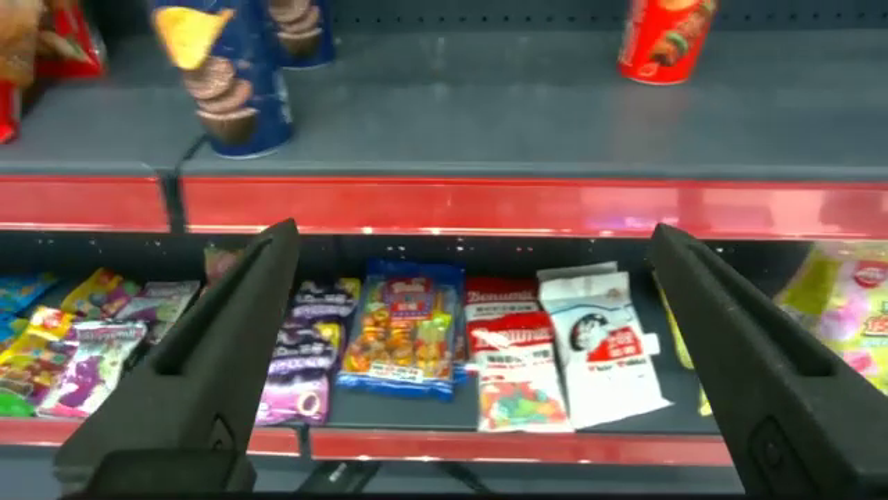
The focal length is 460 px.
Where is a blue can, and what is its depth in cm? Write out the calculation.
Pixel: (217, 42)
Edges: (185, 87), (275, 51)
Span in pixels = √((275 - 185)² + (87 - 51)²) = 97 px
Physical span ≈ 6.4 cm
Depth = focal length · physical span / span in pixels = 460 · 6.4 / 97 = 30.4 cm
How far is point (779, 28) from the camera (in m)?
0.518
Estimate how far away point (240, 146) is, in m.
0.325
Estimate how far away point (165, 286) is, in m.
0.769
